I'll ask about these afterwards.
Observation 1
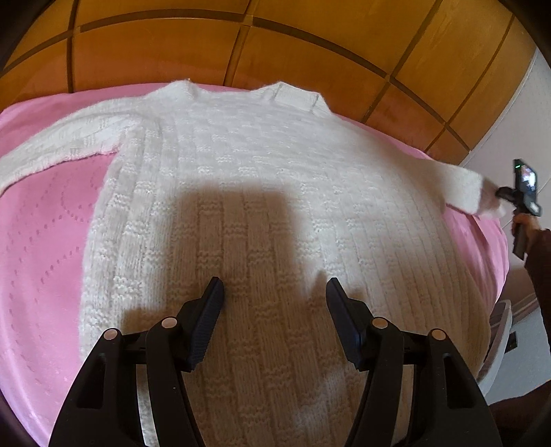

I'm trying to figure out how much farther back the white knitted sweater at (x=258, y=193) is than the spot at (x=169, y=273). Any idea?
5.5 cm
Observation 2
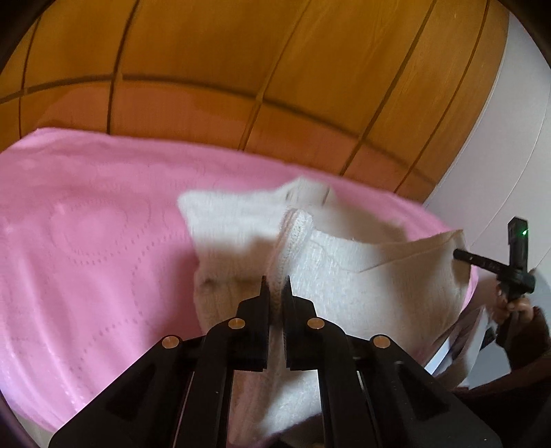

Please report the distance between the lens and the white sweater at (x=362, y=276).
20.9 cm
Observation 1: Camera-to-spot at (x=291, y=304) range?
13.2 cm
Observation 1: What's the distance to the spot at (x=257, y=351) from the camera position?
11.0 cm
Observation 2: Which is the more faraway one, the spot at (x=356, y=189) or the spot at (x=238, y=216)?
the spot at (x=356, y=189)
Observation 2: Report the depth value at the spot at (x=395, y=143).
73.4 cm
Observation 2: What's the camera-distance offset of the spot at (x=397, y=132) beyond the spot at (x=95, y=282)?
54.6 cm
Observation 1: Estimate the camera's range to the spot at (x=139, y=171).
14.2 cm
